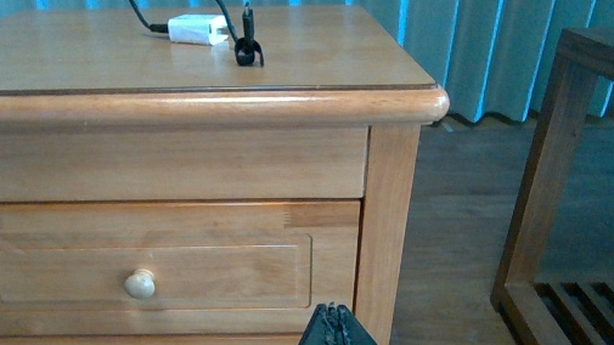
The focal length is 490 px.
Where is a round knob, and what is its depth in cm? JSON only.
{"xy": [140, 284], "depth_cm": 40.7}
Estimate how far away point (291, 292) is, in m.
0.437
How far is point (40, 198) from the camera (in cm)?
38.6
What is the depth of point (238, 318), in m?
0.453
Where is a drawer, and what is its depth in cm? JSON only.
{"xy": [235, 266], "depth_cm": 42.1}
